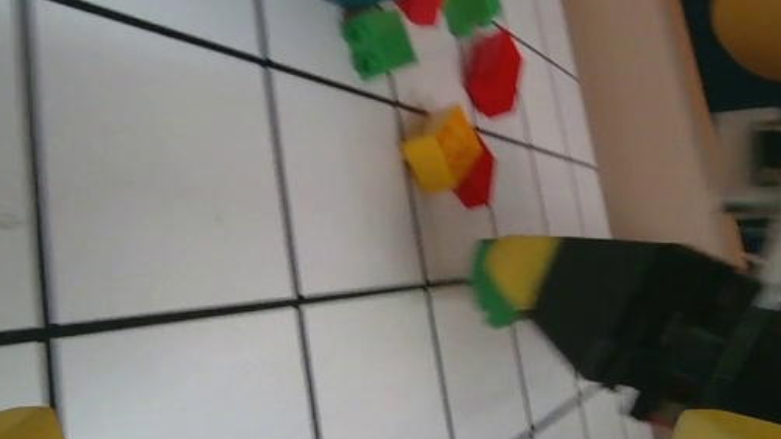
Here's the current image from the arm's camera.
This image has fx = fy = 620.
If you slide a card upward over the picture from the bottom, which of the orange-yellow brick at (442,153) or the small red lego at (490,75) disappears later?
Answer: the small red lego
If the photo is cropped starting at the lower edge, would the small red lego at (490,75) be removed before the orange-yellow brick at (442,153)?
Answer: no
